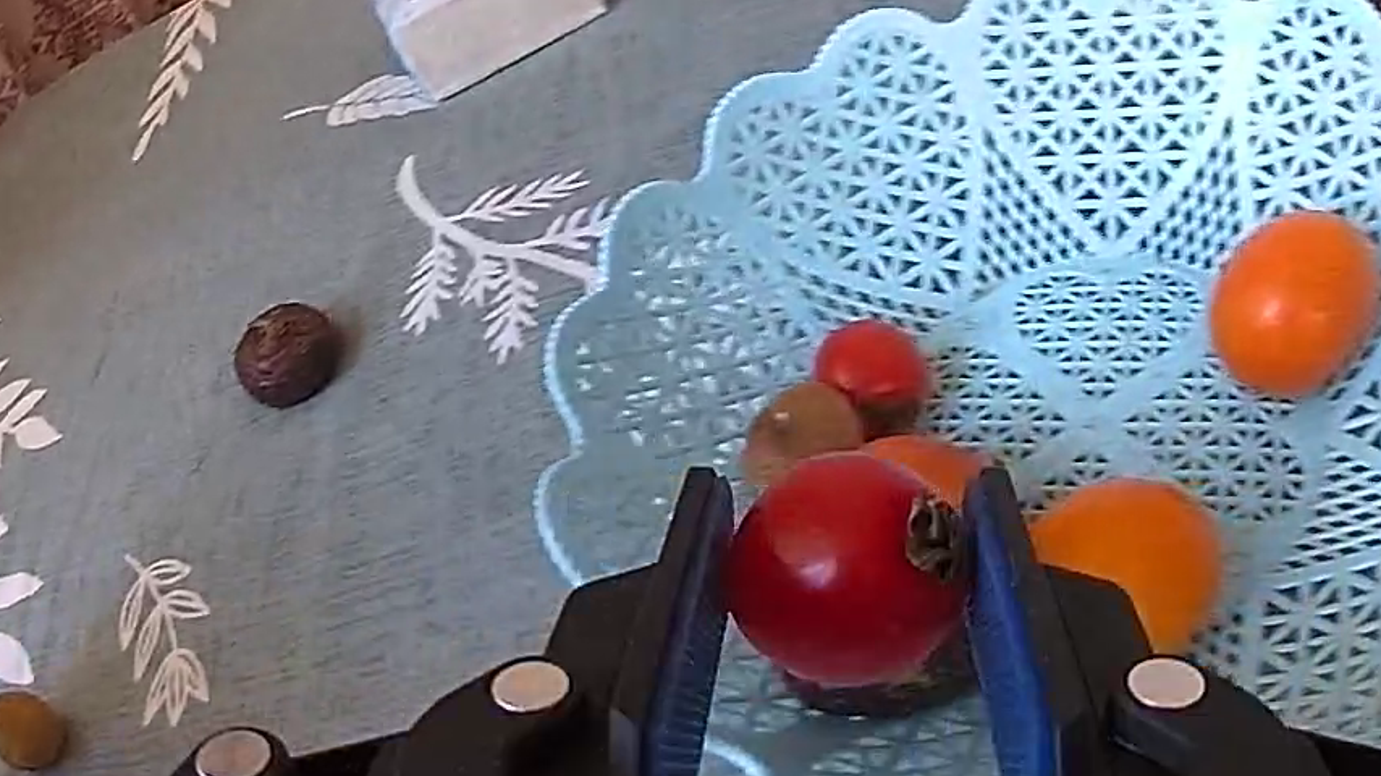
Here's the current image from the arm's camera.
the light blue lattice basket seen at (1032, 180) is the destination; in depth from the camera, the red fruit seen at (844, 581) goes farther
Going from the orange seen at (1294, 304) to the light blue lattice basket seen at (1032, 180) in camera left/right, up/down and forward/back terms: 4.1 cm to the left, 3.0 cm up and 7.3 cm forward.
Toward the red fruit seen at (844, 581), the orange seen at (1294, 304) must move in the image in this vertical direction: down.
